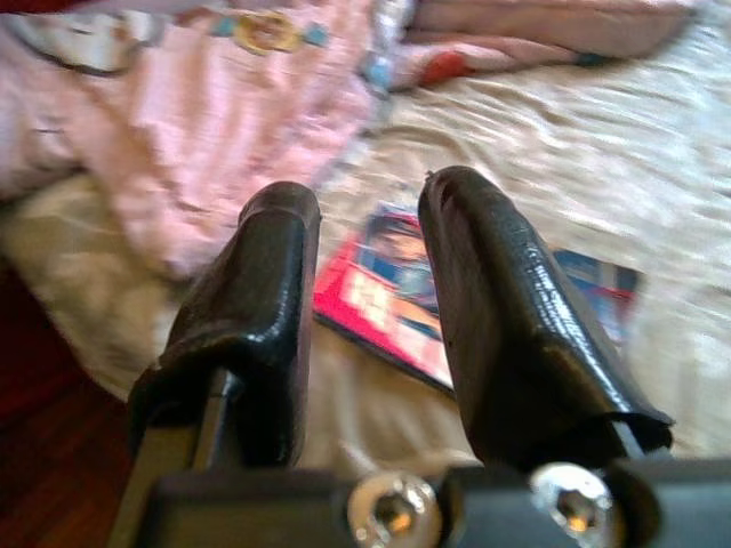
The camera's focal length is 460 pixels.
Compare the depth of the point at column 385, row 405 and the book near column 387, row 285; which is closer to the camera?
The point at column 385, row 405
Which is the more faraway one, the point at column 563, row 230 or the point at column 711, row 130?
The point at column 711, row 130
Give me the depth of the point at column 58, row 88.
About 18 inches
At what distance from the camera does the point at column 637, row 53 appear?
About 23 inches
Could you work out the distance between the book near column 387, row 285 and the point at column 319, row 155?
About 7 inches
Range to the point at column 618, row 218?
About 16 inches
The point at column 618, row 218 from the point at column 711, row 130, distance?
About 8 inches
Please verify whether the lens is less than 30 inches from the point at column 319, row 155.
Yes
